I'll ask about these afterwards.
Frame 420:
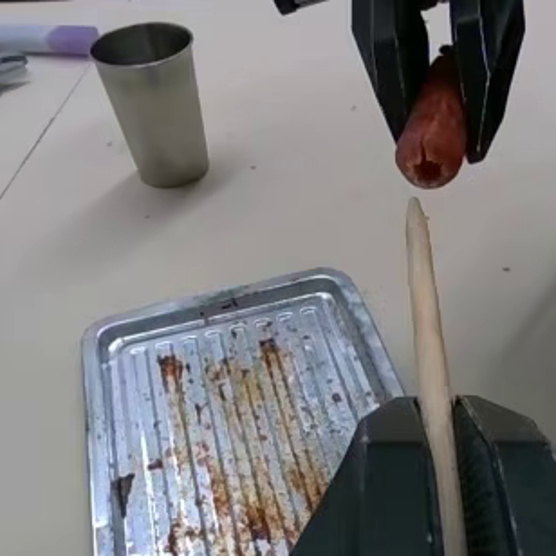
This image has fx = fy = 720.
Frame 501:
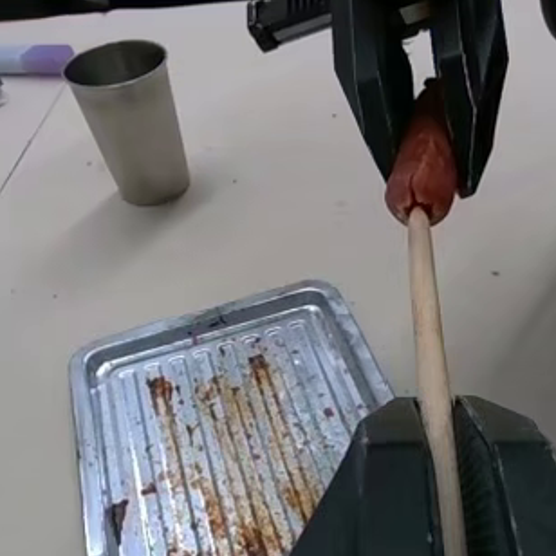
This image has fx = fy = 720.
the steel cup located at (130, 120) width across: 5.0 cm
